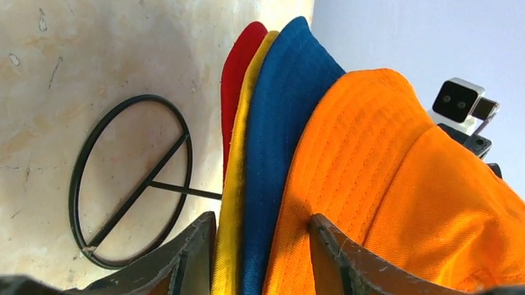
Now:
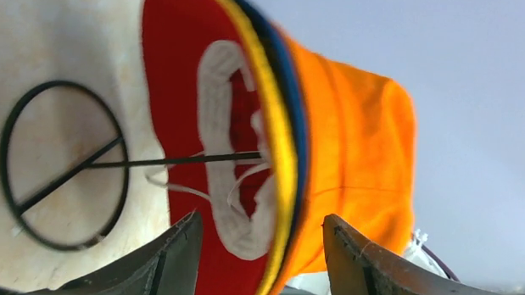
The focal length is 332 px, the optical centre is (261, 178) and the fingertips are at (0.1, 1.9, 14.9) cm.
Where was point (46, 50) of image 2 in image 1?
[136, 64]
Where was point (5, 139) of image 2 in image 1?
[78, 169]
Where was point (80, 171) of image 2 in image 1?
[146, 188]
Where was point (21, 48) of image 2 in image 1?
[114, 66]
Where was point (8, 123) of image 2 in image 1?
[84, 150]
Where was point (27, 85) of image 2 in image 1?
[111, 104]
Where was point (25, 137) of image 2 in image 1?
[102, 159]
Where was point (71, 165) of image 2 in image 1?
[139, 181]
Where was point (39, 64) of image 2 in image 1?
[127, 81]
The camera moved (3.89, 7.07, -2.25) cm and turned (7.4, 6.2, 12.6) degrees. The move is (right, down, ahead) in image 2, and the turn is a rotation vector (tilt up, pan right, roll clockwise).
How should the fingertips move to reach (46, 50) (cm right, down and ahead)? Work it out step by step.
Same point in image 1: (136, 64)
Lens distortion: small
With the camera's turn undone = (136, 64) rotated by (-7.4, -6.2, -12.6) degrees = (80, 139)
Disparity in y = 139 − 50 = 89 px
Pixels from centre = 139 − 178 = -39 px
Depth = (focal length × move down − pixels from centre × move ahead) / disparity = (332 × 7.07 − (-39) × (-2.25)) / 89 = (2347.24 − 87.75) / 89 = 2259.49 / 89 = 25.4 cm
Right of the camera ≈ -16.7 cm
Down from the camera ≈ -9.9 cm
From the fingertips = (right, down, depth) − fingertips = (-16.7, -9.9, 25.4) − (0.1, 1.9, 14.9) = (-16.8, -11.8, 10.5) cm
Would closing now pinch that exact spot? no
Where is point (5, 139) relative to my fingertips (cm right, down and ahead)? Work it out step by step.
Same point in image 1: (78, 169)
Lens distortion: small
With the camera's turn undone = (78, 169) rotated by (-7.4, -6.2, -12.6) degrees = (33, 260)
Disparity in y = 260 − 139 = 121 px
Pixels from centre = 260 − 178 = 82 px
Depth = (focal length × move down − pixels from centre × move ahead) / disparity = (332 × 7.07 − 82 × (-2.25)) / 121 = (2347.24 − (-184.5)) / 121 = 2531.74 / 121 = 20.9 cm
Right of the camera ≈ -16.3 cm
Down from the camera ≈ -2.5 cm
From the fingertips = (right, down, depth) − fingertips = (-16.3, -2.5, 20.9) − (0.1, 1.9, 14.9) = (-16.4, -4.4, 6.0) cm
Would closing now pinch that exact spot? no
